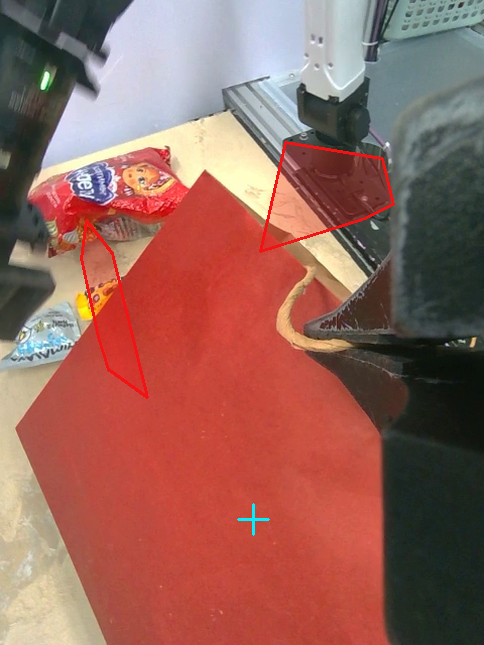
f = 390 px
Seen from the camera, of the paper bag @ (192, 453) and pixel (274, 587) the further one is the paper bag @ (192, 453).
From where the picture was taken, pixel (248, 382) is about 8.1in away.
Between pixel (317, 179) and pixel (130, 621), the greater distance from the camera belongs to pixel (317, 179).
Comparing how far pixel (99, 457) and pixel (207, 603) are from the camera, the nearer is pixel (207, 603).
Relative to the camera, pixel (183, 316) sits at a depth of 9.4in.
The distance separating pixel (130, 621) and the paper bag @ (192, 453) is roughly 4.7in.
